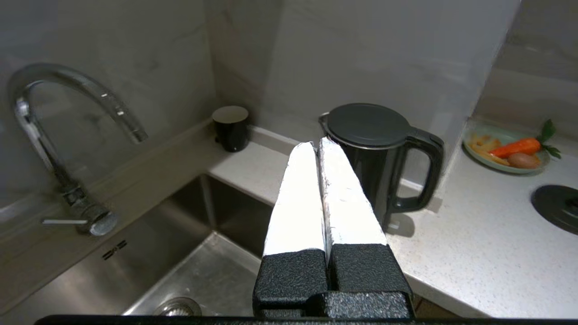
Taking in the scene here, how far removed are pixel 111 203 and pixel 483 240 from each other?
2.461 feet

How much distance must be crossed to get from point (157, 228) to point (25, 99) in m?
0.356

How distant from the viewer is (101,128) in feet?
1.963

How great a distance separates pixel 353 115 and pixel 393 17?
6.71 inches

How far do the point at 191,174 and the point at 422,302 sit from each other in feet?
1.833

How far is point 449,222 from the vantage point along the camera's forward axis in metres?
0.592

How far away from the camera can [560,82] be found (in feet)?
2.347

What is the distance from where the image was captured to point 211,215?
0.791 m

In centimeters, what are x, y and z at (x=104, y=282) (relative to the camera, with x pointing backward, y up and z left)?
(-58.9, -23.1, 36.5)

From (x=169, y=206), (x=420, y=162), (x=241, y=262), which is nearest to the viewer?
(x=420, y=162)

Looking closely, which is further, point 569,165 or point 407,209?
point 569,165

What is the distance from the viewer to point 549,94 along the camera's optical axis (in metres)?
0.739

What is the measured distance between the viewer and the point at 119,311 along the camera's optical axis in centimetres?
64.4

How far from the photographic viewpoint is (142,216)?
24.12 inches

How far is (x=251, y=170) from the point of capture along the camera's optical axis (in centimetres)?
71.8

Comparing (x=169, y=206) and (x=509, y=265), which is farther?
(x=169, y=206)

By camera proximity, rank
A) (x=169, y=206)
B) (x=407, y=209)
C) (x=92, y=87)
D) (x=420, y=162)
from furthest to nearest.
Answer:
(x=169, y=206)
(x=420, y=162)
(x=407, y=209)
(x=92, y=87)

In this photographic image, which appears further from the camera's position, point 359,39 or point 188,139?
point 188,139

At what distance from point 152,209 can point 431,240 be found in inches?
22.36

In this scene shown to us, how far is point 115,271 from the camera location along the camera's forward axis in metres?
0.602

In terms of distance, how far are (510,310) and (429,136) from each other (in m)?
0.307

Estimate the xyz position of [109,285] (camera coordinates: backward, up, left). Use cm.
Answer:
(-60.0, -24.1, 36.3)

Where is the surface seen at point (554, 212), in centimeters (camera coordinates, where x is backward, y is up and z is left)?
(-59.4, -9.1, -54.9)
